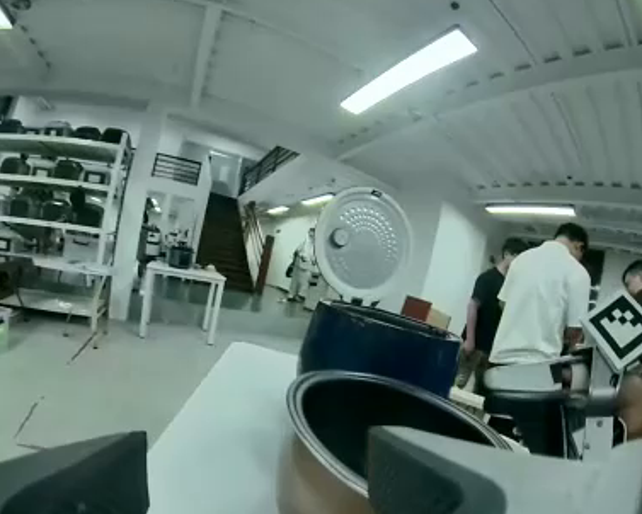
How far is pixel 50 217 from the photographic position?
169.8 centimetres

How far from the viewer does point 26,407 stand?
623mm

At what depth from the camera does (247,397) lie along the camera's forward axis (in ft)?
1.368

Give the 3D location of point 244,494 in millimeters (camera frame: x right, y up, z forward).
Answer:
(-71, -257, 197)

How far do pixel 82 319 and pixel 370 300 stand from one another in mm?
3005

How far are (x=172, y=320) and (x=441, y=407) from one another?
3343mm

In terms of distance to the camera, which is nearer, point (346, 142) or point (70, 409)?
point (70, 409)

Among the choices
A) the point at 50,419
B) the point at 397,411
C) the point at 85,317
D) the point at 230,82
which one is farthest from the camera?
the point at 230,82

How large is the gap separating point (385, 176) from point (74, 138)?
422.1 cm

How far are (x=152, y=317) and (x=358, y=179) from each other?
376.0cm

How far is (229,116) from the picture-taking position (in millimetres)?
3001

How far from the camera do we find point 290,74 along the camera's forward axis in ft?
7.865

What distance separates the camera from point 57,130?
1.736 meters

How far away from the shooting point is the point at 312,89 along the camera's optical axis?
2.614 meters

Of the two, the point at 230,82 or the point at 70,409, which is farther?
the point at 230,82

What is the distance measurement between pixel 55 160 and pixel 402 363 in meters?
3.436

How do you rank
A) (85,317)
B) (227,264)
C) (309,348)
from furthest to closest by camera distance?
(227,264) > (85,317) > (309,348)

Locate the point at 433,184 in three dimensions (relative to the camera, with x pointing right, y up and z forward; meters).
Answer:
(1.648, 1.073, 3.806)

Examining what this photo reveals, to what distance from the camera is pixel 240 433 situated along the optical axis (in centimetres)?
30.6

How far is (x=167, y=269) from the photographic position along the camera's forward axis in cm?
219.3

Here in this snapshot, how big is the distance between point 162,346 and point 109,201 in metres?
1.532

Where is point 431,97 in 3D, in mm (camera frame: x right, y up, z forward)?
(1100, 1536, 2371)

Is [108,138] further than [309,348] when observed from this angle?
Yes
